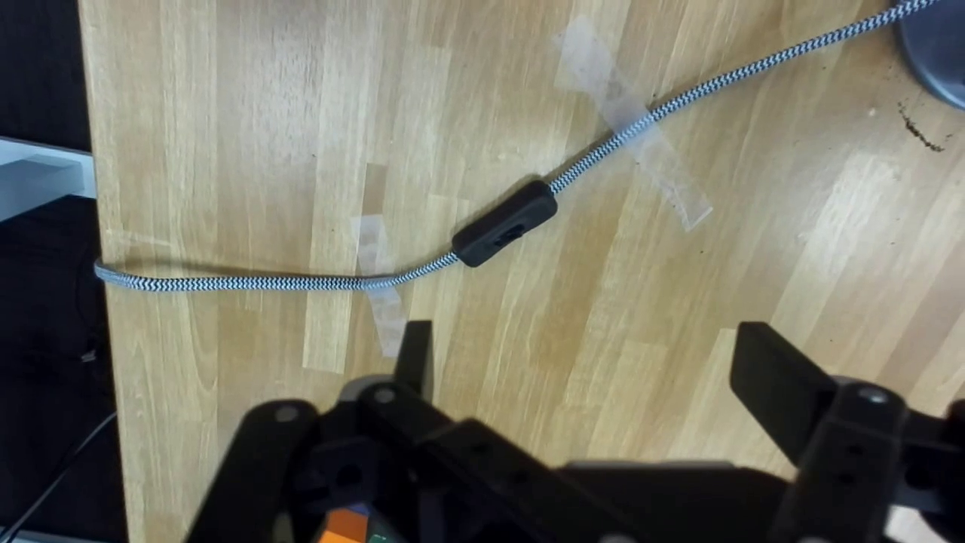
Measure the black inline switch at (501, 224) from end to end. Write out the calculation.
Actual size ≈ 5.9 cm
Opposite edges: (456, 255), (551, 192)
Apparent size = √((551 - 456)² + (255 - 192)²) = 114 px
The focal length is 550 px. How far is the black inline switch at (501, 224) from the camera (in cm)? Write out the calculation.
Distance = focal length × actual size / apparent size = 550 × 5.9 / 114 = 28.5 cm
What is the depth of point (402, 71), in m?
0.266
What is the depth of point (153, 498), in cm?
38.5
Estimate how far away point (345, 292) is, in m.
0.316
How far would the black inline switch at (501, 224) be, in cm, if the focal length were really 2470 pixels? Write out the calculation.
Distance = focal length × actual size / apparent size = 2470 × 5.9 / 114 = 127.8 cm
